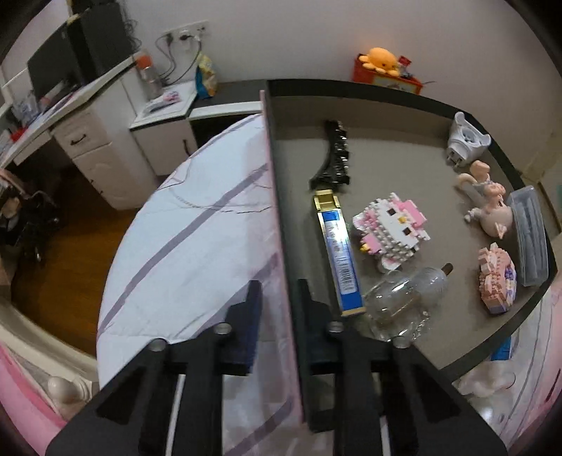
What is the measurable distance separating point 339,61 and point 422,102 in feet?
3.328

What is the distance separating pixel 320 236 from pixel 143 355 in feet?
0.400

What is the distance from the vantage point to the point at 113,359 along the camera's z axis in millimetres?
101

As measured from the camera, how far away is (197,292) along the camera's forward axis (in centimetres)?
12.9

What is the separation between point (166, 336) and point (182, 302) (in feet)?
0.086

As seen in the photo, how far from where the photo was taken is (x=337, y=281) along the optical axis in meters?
0.111

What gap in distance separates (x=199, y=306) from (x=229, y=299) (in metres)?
0.020

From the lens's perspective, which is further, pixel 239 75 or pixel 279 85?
pixel 239 75

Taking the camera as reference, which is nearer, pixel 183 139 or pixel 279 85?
pixel 279 85

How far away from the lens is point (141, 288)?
0.420ft

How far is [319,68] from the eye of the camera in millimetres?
889

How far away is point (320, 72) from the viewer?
91.0cm

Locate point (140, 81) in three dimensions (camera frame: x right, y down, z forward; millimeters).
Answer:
(-671, -742, 718)

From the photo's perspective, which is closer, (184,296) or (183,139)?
(184,296)

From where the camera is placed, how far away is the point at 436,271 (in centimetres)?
10.5

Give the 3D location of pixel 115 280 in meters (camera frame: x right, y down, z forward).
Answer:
(-0.125, 0.039, 0.132)

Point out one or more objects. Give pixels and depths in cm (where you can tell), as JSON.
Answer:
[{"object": "striped white cloth", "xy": [193, 228], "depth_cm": 15.1}, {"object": "glass bottle", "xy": [403, 301]}, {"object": "black hair clip", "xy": [334, 154], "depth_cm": 16.6}, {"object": "clear case", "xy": [530, 235]}, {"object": "white plug", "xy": [463, 140]}, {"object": "shallow grey tray", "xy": [351, 87], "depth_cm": 16.4}]

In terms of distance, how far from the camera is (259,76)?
93.1 cm
